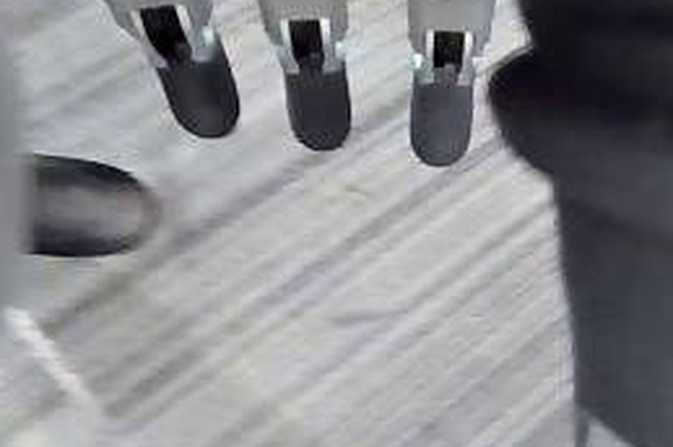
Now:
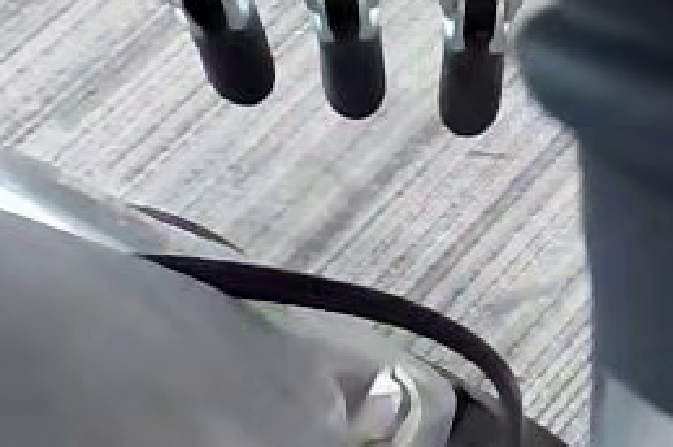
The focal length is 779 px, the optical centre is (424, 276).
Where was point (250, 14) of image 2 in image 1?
moved
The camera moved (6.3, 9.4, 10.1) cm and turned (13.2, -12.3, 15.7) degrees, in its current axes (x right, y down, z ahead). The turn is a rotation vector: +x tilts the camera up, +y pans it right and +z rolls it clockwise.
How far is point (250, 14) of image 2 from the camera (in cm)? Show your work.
Match in image 1: it moved, so can't triangulate
Depth ≈ 16.5 cm
